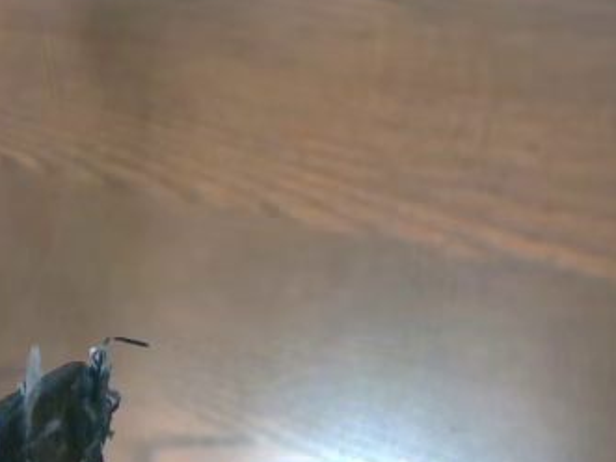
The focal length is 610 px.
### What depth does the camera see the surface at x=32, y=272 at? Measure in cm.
roughly 62.2 cm

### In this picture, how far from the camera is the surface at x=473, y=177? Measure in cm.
roughly 46.8 cm

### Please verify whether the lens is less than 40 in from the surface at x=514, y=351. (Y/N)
Y

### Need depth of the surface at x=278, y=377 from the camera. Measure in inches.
roughly 20.0 in

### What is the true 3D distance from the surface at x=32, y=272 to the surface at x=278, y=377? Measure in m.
roughly 0.276 m

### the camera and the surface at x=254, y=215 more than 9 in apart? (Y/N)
Y

